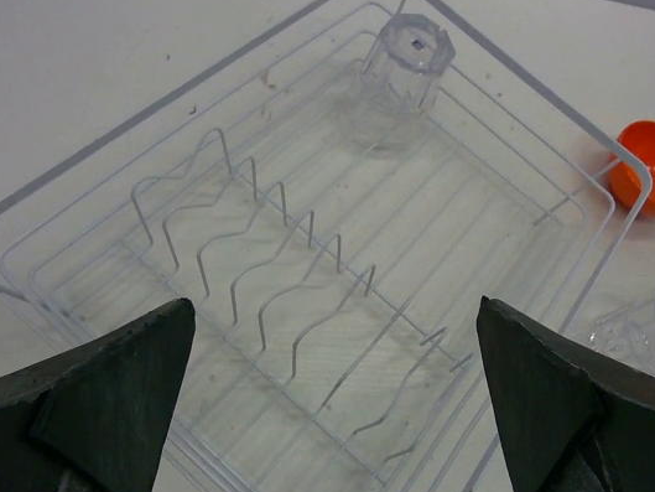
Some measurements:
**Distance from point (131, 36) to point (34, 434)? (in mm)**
487 millimetres

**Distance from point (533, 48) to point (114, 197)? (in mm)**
515 millimetres

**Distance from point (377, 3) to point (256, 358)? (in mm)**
429 millimetres

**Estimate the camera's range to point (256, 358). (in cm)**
38.1 centimetres

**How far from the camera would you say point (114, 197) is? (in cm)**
41.2 centimetres

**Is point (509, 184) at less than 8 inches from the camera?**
No

